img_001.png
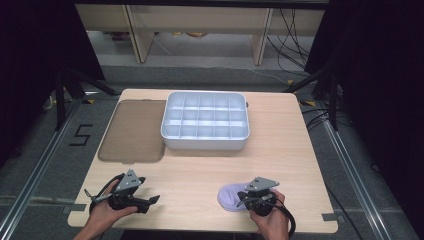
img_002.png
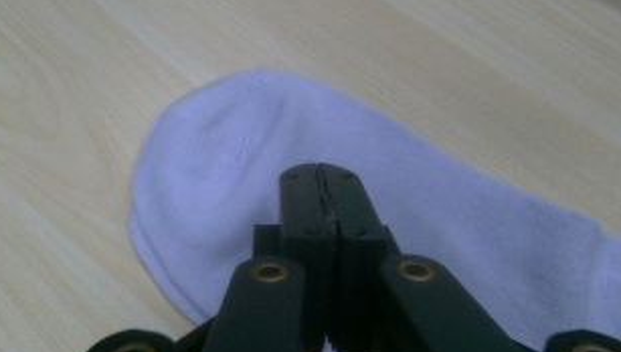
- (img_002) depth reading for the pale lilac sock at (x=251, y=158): 14.8 cm
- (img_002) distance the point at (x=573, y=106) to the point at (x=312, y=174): 11.9 cm
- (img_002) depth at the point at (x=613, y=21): 18.0 cm
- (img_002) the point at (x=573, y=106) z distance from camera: 16.3 cm
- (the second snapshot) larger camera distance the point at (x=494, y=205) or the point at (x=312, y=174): The point at (x=494, y=205)
